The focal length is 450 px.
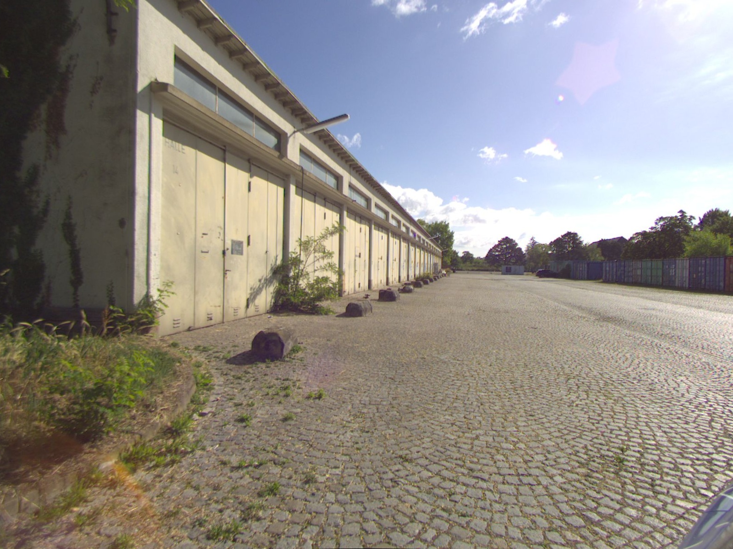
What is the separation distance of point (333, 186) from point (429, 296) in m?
6.56

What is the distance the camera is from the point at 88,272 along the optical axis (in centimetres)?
698

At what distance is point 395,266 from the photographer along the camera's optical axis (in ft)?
113

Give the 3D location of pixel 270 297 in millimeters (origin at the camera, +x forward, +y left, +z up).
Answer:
(12034, 2518, -592)

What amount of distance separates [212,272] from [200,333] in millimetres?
1370

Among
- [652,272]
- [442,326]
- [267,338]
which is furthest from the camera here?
[652,272]

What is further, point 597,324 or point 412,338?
point 597,324

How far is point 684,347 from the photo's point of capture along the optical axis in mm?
9308

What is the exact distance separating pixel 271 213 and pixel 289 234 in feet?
3.50

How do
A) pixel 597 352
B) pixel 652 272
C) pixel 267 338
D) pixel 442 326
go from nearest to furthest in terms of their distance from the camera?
pixel 267 338
pixel 597 352
pixel 442 326
pixel 652 272

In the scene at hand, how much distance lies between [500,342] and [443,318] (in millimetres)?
3684

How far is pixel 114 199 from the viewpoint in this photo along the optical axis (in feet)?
22.6

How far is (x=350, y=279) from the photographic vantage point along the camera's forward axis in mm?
20469

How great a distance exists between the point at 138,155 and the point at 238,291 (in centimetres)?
404

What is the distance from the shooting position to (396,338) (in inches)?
335

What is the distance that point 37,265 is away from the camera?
715 cm

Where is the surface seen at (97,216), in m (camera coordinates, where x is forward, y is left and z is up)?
(6.92, 4.08, 0.85)

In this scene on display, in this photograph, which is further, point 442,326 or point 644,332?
point 644,332

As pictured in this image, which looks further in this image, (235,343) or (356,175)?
(356,175)

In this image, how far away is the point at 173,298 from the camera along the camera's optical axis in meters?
7.99

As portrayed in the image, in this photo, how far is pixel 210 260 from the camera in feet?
29.8

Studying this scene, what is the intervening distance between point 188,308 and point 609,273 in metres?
60.7

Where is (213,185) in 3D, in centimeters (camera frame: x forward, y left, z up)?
(914, 307, 172)
